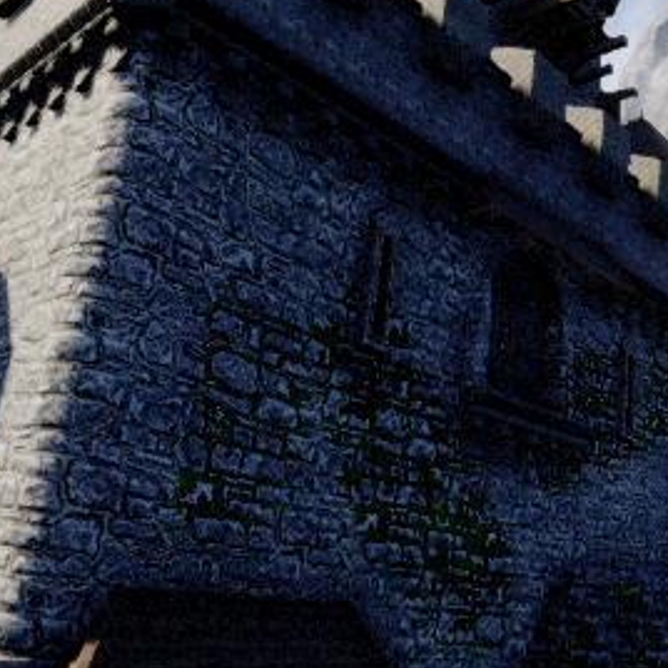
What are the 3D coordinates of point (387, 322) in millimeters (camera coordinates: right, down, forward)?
(998, -220, 14491)

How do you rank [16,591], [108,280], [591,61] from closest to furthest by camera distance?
1. [16,591]
2. [108,280]
3. [591,61]

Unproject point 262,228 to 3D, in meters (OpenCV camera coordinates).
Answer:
(-1.13, -1.73, 12.93)

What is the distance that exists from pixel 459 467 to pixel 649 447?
8.05 metres

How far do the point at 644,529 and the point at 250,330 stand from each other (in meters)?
13.3

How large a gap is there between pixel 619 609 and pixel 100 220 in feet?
48.6

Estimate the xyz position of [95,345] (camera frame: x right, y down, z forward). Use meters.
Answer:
(-3.20, 0.14, 10.94)

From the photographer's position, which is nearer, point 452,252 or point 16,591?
point 16,591

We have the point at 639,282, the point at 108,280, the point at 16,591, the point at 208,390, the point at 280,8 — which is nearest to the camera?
the point at 16,591

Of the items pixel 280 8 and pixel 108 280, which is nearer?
pixel 108 280

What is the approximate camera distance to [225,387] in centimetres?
1219

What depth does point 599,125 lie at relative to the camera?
19.1 meters

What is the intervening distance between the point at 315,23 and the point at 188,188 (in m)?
3.93

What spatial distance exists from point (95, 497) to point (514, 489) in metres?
9.41

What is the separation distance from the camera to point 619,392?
795 inches

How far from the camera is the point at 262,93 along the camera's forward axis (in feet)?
43.2

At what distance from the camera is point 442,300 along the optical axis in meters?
15.8

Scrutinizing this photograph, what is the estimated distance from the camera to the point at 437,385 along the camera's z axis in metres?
15.5

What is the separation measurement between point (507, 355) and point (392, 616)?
6.67 m

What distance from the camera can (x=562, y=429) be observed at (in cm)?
1750

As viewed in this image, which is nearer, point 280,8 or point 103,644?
point 103,644

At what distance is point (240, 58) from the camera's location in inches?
492

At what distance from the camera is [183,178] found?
12.0m
